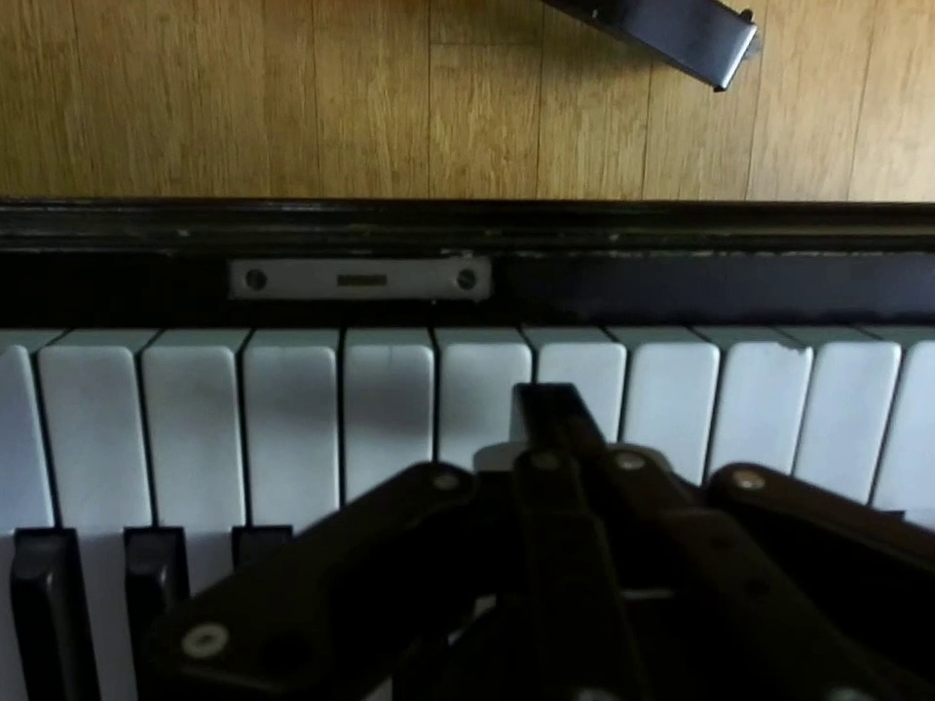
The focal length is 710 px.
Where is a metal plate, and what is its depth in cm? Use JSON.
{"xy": [361, 279], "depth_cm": 18.6}
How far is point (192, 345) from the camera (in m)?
0.170
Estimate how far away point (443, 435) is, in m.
0.179
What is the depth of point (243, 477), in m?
0.179
